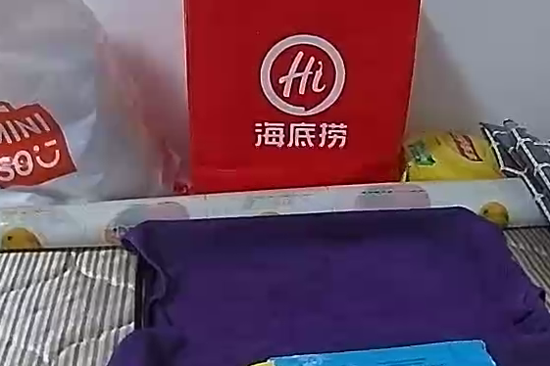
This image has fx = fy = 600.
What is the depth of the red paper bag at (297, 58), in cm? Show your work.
True span ≈ 22.6 cm
Edge pixels: (186, 62), (414, 54)
Span in the image = √((414 - 186)² + (62 - 54)²) = 228 px
Distance from the camera = focal length × true span / span in the image = 600 × 22.6 / 228 = 59.5 cm
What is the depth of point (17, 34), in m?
0.47
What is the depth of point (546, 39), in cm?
72.1
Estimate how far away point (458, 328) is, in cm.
48.5
